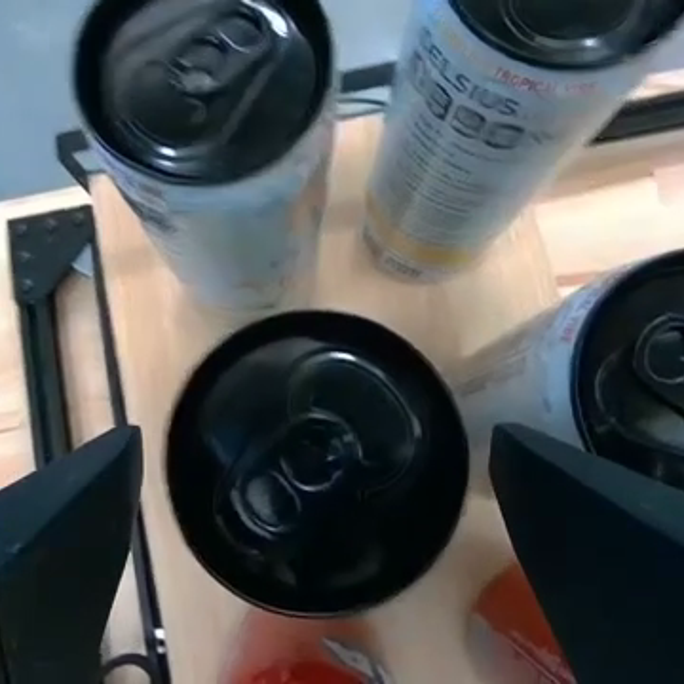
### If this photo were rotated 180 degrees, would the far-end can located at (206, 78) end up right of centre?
yes

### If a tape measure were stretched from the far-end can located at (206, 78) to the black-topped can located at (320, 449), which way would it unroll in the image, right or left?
right

